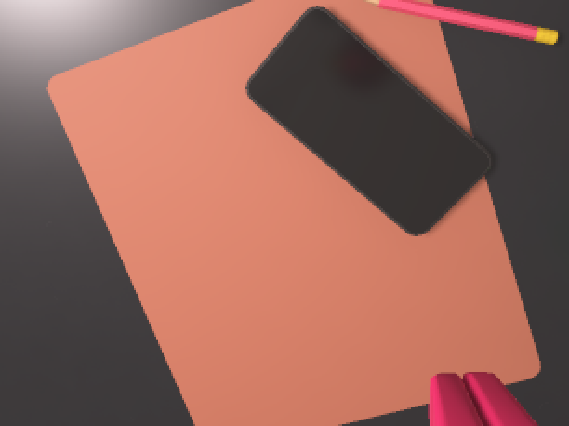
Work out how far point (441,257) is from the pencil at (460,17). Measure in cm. 15.4 cm
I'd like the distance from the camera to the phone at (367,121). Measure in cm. 35.3 cm
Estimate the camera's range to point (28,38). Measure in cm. 36.3 cm
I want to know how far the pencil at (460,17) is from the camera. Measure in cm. 32.8 cm
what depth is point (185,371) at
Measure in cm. 43.5 cm
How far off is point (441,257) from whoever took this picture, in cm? 38.7 cm
